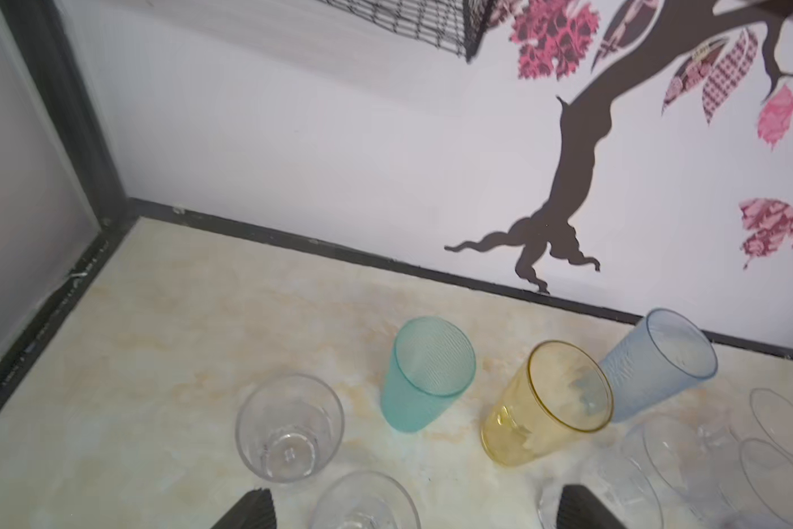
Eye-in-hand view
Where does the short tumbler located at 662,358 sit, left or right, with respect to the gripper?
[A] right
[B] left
A
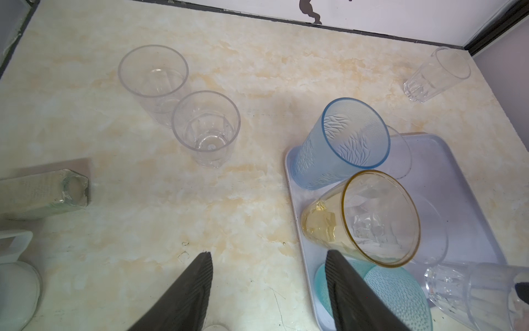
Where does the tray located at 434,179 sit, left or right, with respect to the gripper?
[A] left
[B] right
B
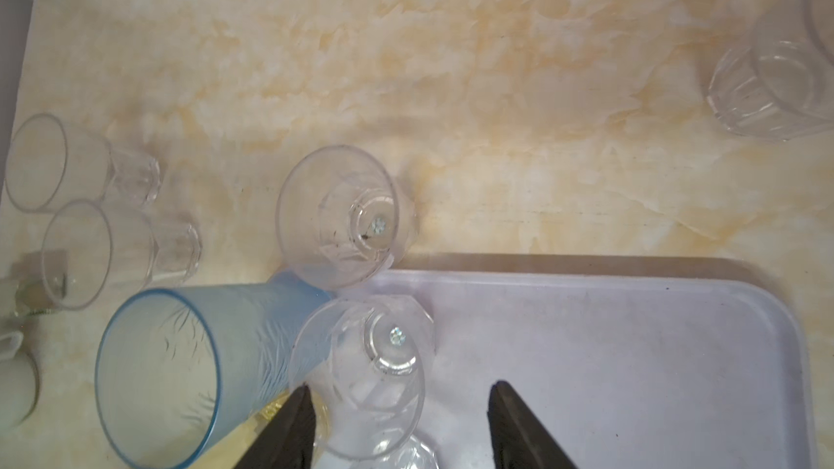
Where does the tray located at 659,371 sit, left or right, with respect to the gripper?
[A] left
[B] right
B
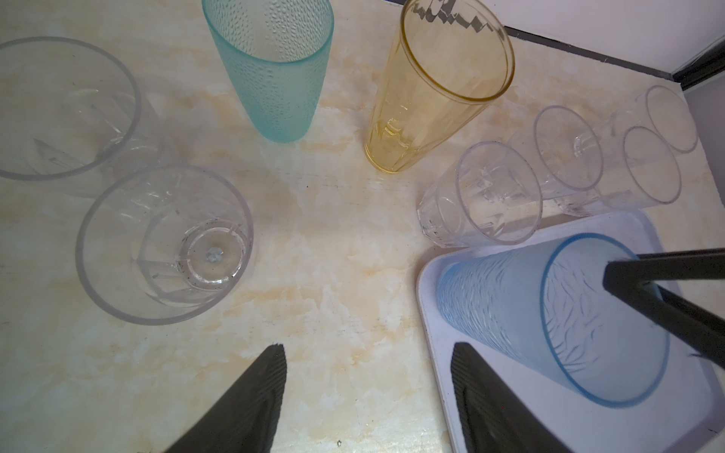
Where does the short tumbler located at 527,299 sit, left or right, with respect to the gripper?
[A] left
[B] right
B
